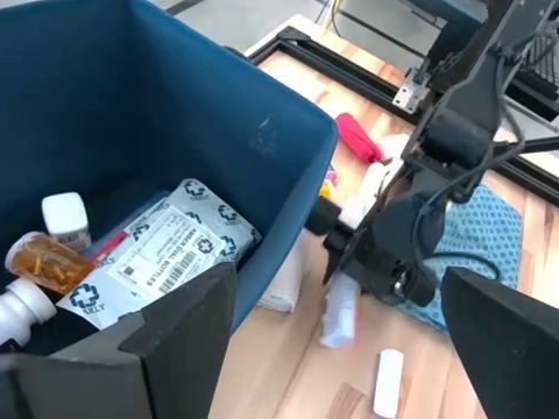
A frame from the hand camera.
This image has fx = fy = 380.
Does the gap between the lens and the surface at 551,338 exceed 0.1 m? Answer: no
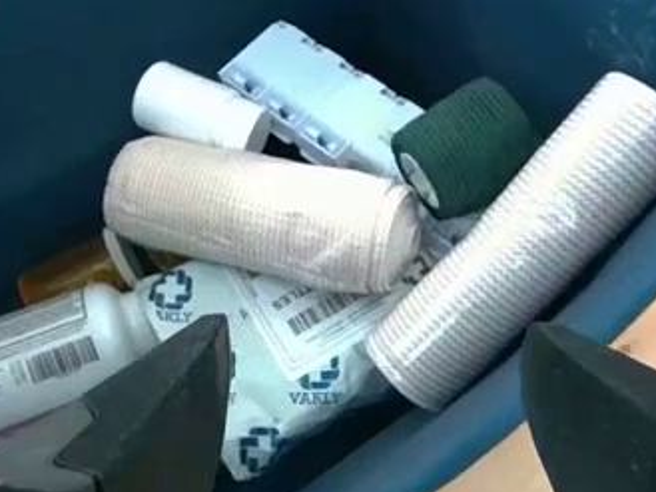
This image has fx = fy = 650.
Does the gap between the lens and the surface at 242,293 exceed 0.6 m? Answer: no
